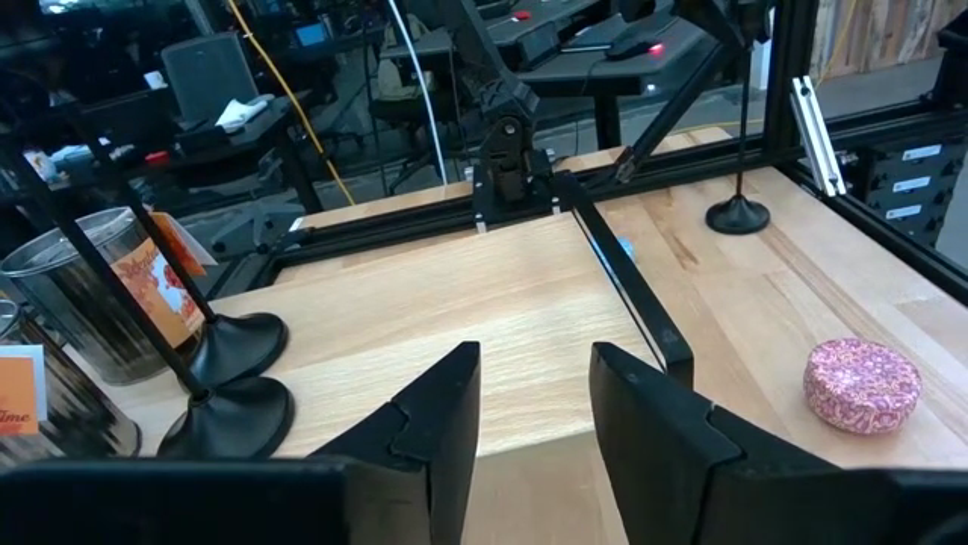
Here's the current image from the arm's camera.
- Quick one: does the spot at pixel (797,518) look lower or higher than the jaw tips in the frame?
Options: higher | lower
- lower
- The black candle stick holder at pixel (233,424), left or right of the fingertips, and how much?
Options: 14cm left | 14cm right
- 14cm left
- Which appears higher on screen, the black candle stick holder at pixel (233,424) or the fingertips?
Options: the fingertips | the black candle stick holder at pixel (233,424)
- the fingertips
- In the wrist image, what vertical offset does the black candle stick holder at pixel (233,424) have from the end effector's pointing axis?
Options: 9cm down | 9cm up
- 9cm down
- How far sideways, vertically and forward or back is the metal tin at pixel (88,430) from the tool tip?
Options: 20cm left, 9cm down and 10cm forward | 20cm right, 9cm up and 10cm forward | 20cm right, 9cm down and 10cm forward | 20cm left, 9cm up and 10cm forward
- 20cm left, 9cm down and 10cm forward
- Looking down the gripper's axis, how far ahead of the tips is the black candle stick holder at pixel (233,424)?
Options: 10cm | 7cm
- 10cm
